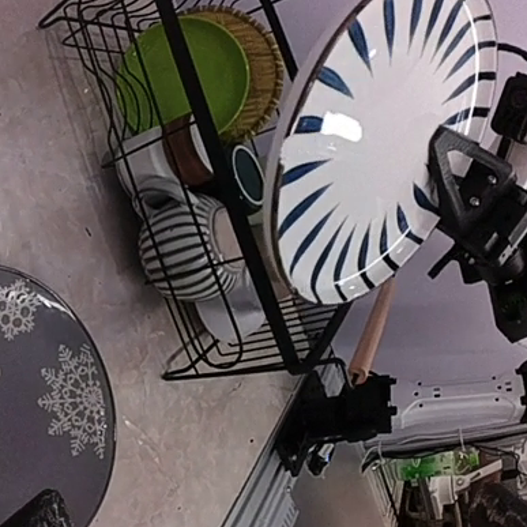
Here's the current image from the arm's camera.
If the camera rolled a full turn around its lens axis, which side of the image would the striped plate at (407, 67) be on, right or left? right
A person stands in front of the camera, facing it. Which of their hands, right or left, is nearer to the striped plate at (407, 67)? left
